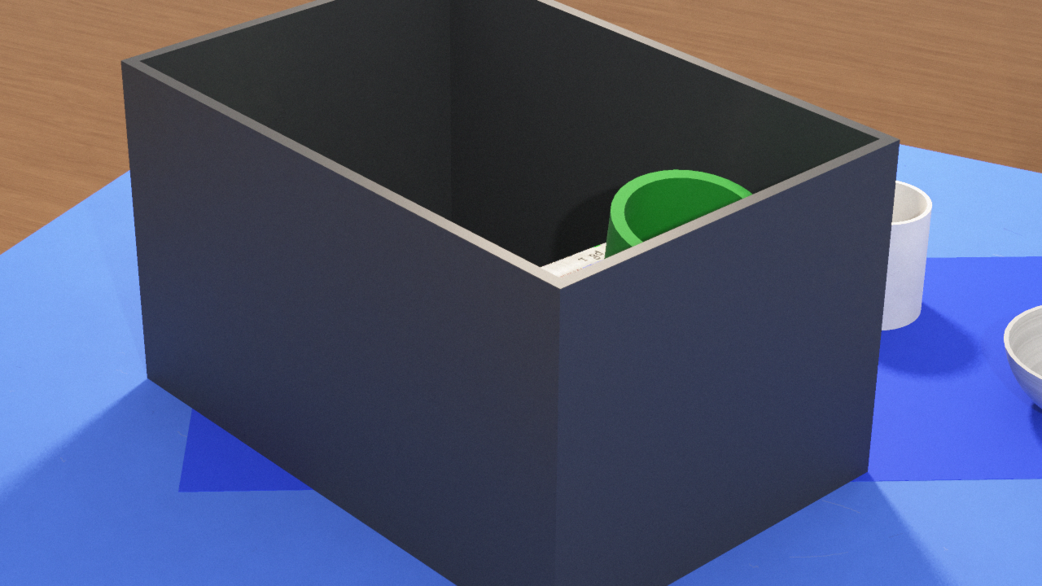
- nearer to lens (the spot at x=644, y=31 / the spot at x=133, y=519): The spot at x=133, y=519
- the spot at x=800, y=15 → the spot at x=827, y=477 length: 285 centimetres
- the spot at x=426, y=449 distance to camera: 124 centimetres
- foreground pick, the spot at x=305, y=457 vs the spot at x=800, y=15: The spot at x=305, y=457
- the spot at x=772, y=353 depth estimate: 125 centimetres
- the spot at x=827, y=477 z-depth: 134 centimetres
